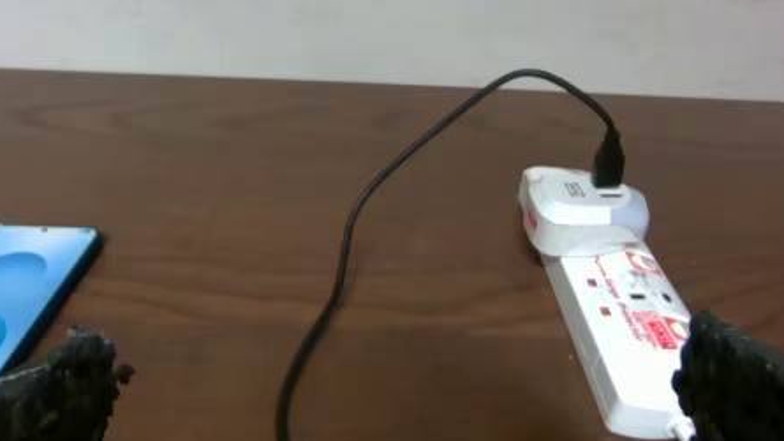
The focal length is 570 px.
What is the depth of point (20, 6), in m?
0.576
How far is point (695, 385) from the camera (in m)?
0.091
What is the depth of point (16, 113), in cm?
52.3
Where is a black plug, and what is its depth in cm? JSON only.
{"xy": [610, 156], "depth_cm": 33.3}
